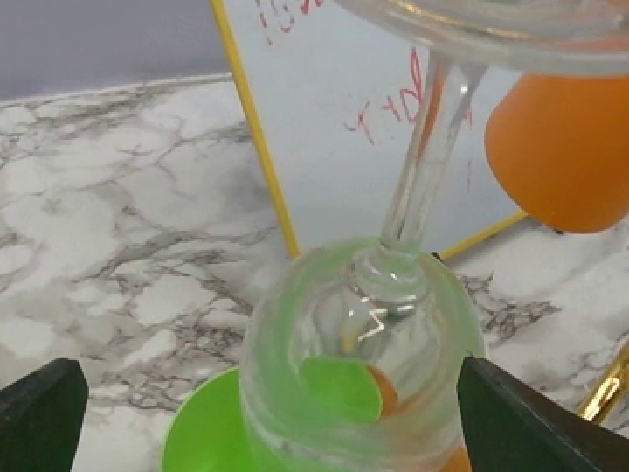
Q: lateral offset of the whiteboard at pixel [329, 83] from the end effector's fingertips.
24 millimeters right
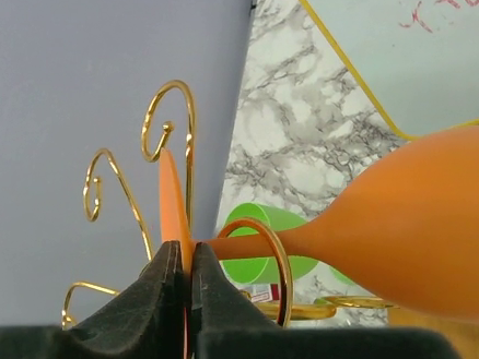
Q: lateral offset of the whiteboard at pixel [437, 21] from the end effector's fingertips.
199 millimeters right
